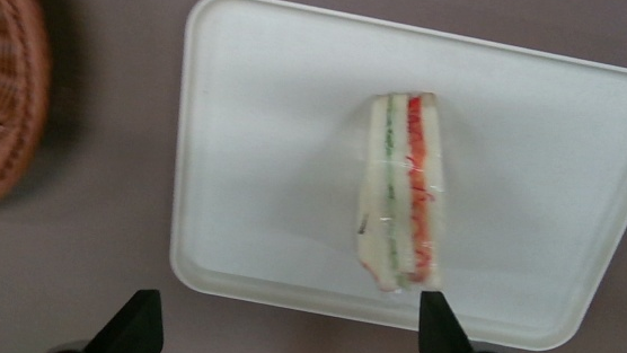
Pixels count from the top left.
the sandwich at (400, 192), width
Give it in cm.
5.7 centimeters
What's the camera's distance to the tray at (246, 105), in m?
0.351 meters
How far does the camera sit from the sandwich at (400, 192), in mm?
301 millimeters
